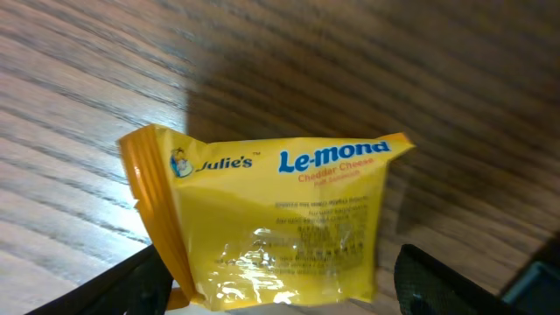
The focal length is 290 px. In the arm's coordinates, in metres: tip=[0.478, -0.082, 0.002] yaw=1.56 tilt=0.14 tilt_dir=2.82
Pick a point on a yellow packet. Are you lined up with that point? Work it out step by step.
Yellow packet: at (259, 208)
Going straight down, the gripper lands at: (279, 258)
Error right in the image ≈ -0.005 m
Error up in the image ≈ 0.025 m
Image right, in the arm's axes = (cos(yaw), sin(yaw)) = (cos(1.56), sin(1.56)) = (0.011, 1.000)
Image up, in the arm's axes = (-sin(yaw), cos(yaw)) = (-1.000, 0.011)
Move = error right × image right + error up × image up = -0.005 × (0.011, 1.000) + 0.025 × (-1.000, 0.011) = (-0.025, -0.005) m
New position = tip + move = (0.478, -0.082) + (-0.025, -0.005) = (0.453, -0.087) m
Distance to move = √((-0.025)² + (-0.005)²) = 0.025 m
Lined up (within 0.02 m)? 0.025 ≥ 0.02, so no
